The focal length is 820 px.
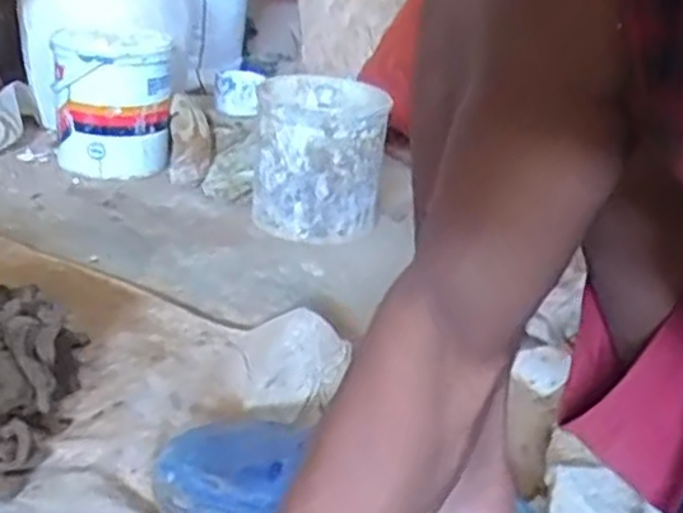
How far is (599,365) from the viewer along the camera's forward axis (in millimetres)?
522

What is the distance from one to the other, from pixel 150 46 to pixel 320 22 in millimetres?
570

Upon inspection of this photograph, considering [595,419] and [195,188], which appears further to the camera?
[195,188]

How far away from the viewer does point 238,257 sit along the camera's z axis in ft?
3.273

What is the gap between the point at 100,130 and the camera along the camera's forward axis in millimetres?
1155

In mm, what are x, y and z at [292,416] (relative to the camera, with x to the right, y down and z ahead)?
(-42, 138, 711)

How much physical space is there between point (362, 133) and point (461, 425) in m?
0.634

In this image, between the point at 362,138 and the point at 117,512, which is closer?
the point at 117,512

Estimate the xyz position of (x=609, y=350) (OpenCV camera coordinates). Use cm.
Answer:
(16.6, 5.8, 51.4)

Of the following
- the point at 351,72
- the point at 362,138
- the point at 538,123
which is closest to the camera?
the point at 538,123

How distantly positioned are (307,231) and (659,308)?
0.623 meters

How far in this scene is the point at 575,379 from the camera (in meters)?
0.532

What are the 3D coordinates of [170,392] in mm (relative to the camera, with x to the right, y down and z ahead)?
(-150, 119, 717)

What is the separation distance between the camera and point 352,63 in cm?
164.8

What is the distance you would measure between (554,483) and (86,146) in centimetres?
81.4

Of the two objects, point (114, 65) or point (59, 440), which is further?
point (114, 65)

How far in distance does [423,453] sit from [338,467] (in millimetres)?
44

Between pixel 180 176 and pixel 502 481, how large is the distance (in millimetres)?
774

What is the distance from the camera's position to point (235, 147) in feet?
3.974

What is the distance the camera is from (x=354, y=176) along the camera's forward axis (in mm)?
1039

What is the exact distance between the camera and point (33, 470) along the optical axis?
2.016 ft

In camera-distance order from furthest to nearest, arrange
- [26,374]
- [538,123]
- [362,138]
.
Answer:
[362,138] > [26,374] > [538,123]

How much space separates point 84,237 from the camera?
101.4cm
